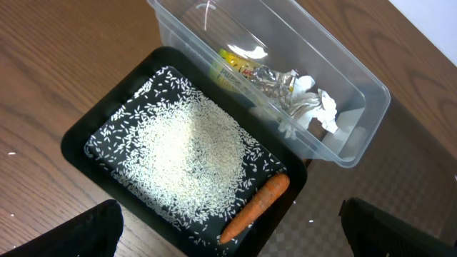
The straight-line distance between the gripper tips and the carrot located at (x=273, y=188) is 239mm.
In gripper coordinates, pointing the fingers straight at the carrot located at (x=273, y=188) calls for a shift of 61mm to the right and 144mm down.
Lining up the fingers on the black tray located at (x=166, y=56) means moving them 89mm to the left and 21mm up.
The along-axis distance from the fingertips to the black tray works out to 261mm.
